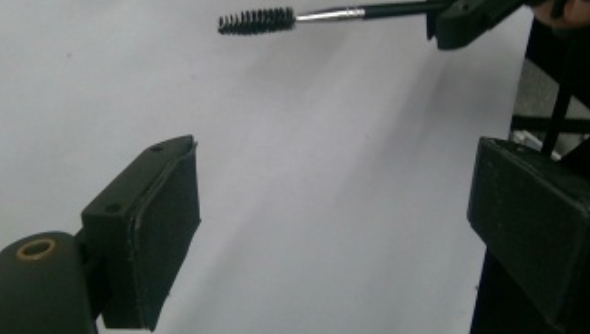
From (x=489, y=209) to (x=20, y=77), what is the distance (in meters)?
0.210

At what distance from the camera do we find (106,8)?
22.3 cm

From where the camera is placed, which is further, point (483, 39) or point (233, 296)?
point (483, 39)

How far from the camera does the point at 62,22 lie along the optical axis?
0.209 metres

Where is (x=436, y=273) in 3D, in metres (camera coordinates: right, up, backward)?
(0.083, -0.062, -0.232)

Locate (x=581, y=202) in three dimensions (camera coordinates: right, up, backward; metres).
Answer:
(0.051, -0.006, -0.069)

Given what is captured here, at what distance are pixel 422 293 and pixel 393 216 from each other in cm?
4.5

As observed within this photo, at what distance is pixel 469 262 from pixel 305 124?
0.132 meters

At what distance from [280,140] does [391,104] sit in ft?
0.309

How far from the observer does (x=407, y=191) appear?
9.80 inches

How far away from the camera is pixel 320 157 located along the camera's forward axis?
0.235 m

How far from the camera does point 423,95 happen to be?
29.3 centimetres

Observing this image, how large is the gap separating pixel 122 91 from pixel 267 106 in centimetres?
8.1

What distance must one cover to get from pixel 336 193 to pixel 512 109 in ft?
0.643

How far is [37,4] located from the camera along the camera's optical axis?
208 millimetres

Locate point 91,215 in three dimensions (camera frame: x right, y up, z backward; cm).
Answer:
(-3.4, -0.8, -6.7)

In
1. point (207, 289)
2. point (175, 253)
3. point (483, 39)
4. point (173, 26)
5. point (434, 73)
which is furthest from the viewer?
point (483, 39)

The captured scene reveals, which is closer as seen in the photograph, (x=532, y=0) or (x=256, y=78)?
(x=532, y=0)

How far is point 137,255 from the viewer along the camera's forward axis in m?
0.069

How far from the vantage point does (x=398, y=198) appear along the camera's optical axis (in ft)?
0.801

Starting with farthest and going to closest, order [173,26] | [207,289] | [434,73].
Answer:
[434,73], [173,26], [207,289]

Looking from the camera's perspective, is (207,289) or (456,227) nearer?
(207,289)

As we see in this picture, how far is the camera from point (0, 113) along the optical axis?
7.04 inches
